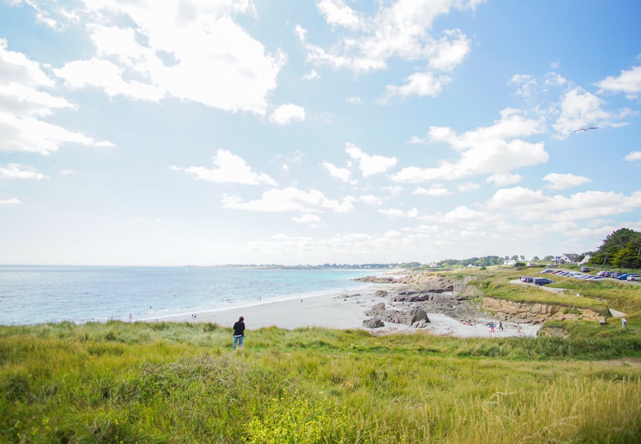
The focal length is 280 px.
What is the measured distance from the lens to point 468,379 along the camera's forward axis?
332 inches

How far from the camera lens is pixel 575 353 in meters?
15.6

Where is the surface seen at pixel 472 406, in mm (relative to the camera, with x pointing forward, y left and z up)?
(4648, -2559, -3098)

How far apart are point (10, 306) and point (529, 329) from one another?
6733 cm

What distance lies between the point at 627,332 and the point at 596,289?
23.3m

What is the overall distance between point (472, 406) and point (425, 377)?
3943 millimetres

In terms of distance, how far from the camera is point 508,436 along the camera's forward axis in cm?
321

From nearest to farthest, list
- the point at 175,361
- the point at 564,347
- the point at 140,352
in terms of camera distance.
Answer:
1. the point at 175,361
2. the point at 140,352
3. the point at 564,347

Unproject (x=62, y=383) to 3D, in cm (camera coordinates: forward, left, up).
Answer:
(492, 459, -287)

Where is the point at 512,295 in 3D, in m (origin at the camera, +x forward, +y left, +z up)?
(39.41, -27.32, -10.44)

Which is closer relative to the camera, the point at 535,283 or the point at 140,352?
the point at 140,352

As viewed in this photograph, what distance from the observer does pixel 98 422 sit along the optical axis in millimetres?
3881

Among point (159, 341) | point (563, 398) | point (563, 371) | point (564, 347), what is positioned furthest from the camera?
point (564, 347)

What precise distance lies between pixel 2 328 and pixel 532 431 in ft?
70.9

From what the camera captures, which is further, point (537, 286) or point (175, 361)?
point (537, 286)

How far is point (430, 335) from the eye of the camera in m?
21.6

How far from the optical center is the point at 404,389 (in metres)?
6.85

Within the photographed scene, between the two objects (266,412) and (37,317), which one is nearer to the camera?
(266,412)

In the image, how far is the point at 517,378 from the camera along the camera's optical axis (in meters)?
9.05

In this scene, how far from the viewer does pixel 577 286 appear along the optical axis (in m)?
38.9

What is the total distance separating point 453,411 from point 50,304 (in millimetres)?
59435

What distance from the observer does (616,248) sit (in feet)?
232

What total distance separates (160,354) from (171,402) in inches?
168
